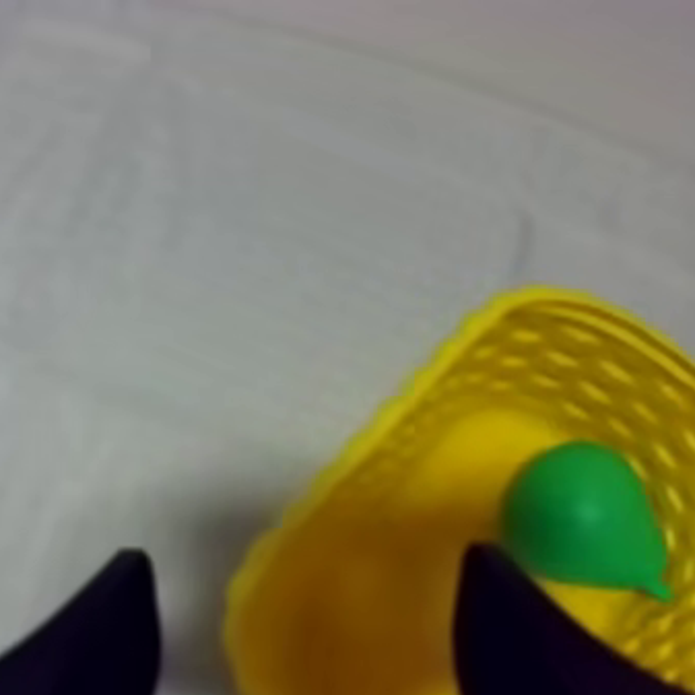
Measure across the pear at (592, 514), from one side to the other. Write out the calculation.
Physical size ~ 6.3 cm
Opposite edges: (580, 584), (605, 446)
Apparent size = sqrt((605 - 580)**2 + (584 - 446)**2) = 140 px
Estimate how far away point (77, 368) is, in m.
0.36
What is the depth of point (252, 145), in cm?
41.2
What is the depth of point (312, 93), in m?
0.43
